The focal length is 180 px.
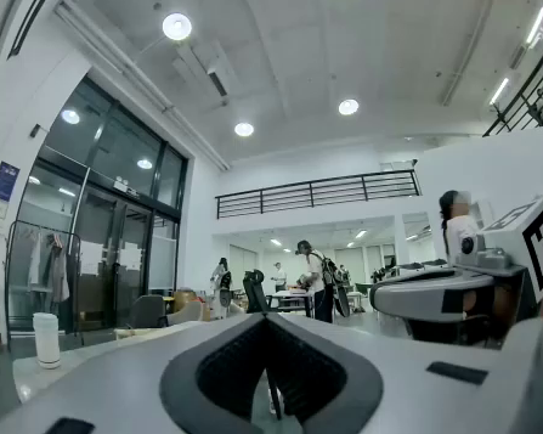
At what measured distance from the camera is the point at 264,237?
581.3 centimetres

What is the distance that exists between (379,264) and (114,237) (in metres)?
8.655

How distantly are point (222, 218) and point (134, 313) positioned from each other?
13.371 ft

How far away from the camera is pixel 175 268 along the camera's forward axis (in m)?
4.168

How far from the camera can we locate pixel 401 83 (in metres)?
3.703

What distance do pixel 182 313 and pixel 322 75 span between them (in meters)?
5.355

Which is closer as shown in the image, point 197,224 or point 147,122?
point 147,122

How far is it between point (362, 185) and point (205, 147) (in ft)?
14.808

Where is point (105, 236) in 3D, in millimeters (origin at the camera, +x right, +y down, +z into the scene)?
(-2928, 320, 2543)

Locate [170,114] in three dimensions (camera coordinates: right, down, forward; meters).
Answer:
(-2.369, -2.457, 3.732)

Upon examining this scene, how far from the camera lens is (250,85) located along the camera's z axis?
3.955m

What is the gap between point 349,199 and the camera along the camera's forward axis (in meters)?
4.714

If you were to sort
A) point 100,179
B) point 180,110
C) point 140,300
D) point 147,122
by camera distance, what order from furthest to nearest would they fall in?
point 180,110
point 147,122
point 100,179
point 140,300

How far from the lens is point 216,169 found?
6.000 meters

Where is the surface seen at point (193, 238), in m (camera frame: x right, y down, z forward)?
(-2.017, 0.563, 4.517)

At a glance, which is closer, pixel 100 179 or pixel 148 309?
pixel 148 309

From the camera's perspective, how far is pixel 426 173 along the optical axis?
12.593 ft

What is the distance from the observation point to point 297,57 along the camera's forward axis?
3.371m

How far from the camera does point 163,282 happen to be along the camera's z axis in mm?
3754

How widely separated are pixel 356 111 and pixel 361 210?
2896 mm

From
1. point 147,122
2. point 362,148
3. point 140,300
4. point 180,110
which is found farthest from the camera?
point 362,148

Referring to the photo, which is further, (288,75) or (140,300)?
(288,75)

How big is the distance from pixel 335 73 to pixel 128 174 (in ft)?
17.170
